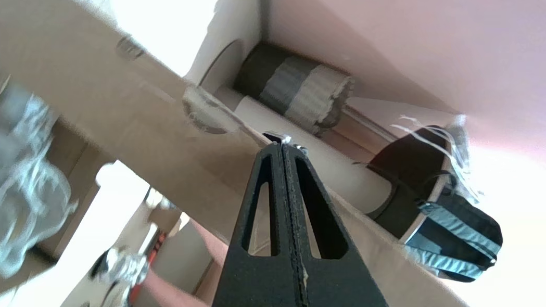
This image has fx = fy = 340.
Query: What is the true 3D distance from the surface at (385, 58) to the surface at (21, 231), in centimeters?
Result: 95.5 cm.
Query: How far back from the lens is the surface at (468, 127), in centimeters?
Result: 112.9 cm.
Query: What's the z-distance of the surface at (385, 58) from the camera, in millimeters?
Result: 997 mm.
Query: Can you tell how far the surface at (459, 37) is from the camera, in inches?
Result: 30.0 in.
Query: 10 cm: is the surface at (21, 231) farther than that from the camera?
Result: Yes.
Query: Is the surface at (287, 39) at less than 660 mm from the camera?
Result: No.
